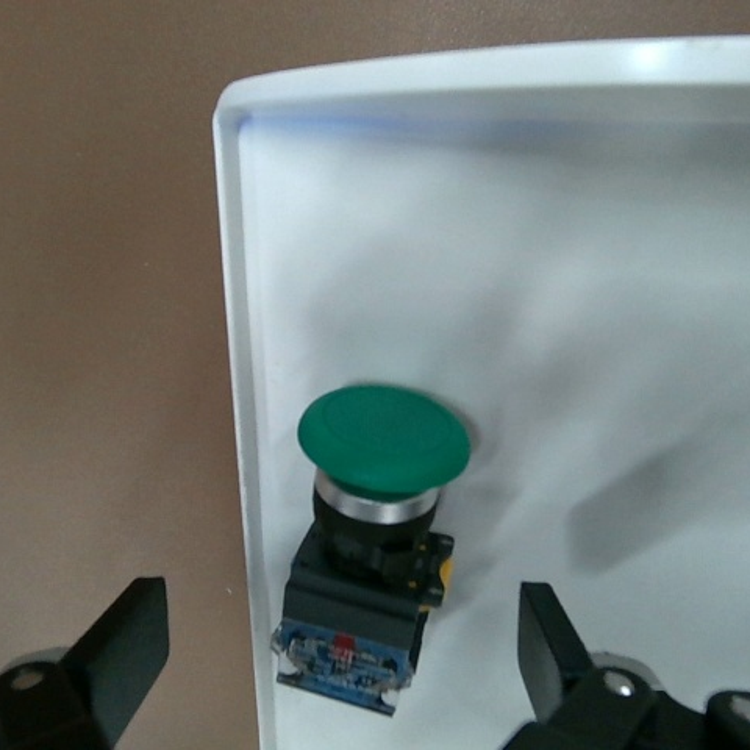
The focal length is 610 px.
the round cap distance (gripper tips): 5.0 centimetres
